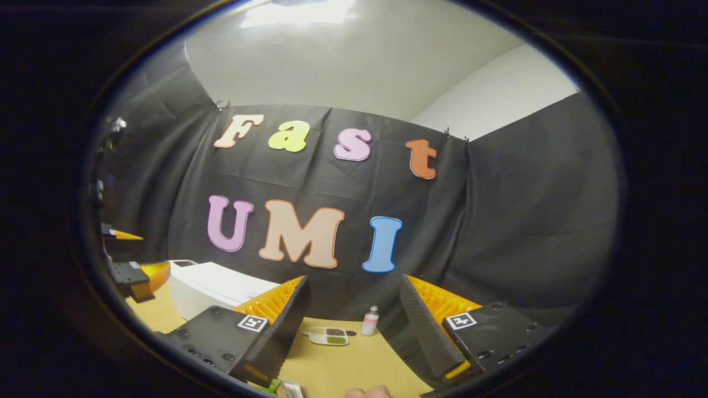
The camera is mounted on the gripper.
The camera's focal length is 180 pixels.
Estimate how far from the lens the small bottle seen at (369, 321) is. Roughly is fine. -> 0.58 m.
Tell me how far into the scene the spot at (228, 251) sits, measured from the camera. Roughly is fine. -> 0.67 m.
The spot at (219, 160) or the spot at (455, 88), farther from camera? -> The spot at (455, 88).
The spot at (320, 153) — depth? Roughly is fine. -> 0.84 m.
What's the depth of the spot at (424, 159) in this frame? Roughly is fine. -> 0.85 m.
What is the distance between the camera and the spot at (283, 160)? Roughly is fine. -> 0.80 m.
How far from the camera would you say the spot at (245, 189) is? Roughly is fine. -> 0.75 m.
